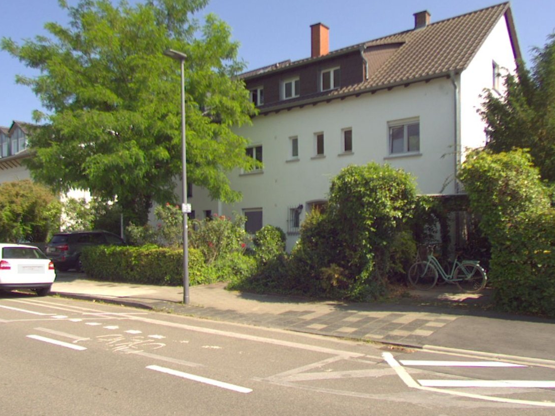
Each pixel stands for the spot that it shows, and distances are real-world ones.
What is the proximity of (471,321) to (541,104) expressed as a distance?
6342 millimetres

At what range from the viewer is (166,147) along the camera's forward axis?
16.8 metres

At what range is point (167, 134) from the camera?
16.2 metres

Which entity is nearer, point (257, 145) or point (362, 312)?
point (362, 312)

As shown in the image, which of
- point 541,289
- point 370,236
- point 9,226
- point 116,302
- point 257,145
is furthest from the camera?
point 9,226

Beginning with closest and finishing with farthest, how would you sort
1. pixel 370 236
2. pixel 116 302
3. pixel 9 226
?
pixel 370 236
pixel 116 302
pixel 9 226

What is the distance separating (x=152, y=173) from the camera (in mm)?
17146

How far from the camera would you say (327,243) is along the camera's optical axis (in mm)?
12937

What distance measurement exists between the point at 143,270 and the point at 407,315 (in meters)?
9.39

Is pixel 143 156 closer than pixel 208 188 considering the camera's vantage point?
Yes

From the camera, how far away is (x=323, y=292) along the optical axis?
12036 mm

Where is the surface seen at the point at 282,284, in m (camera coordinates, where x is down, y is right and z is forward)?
(1.91, 0.11, 12.73)

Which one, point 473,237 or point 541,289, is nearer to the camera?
point 541,289

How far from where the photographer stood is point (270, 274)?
1312 cm

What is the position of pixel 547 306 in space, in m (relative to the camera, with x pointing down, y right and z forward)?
(1.69, 4.73, 9.03)

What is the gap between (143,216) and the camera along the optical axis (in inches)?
722

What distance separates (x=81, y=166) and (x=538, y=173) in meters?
13.3

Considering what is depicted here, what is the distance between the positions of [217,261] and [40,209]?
45.4ft

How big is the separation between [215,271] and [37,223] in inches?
579

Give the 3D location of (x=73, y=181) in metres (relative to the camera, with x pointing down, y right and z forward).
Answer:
(-0.91, -7.28, 17.58)

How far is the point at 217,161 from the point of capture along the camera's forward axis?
18.4 meters

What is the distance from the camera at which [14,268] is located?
12.6 m

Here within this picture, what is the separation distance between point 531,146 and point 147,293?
10.7 metres
